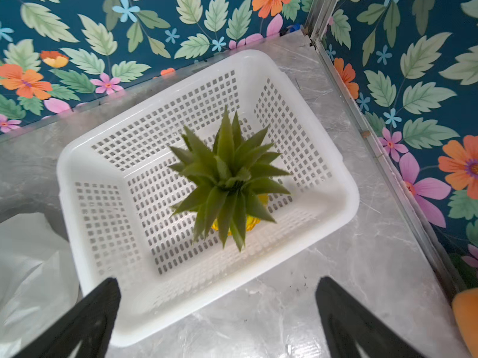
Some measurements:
Before grasping the basket pineapple at pixel (229,180), what lateral and vertical alignment move is needed? [cm] Right 1.3 cm and up 1.1 cm
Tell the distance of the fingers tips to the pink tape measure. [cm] There isn't a pink tape measure in this view.
Find a white perforated basket. Give the pixel, then the depth in cm. (103,211), 31.7 cm
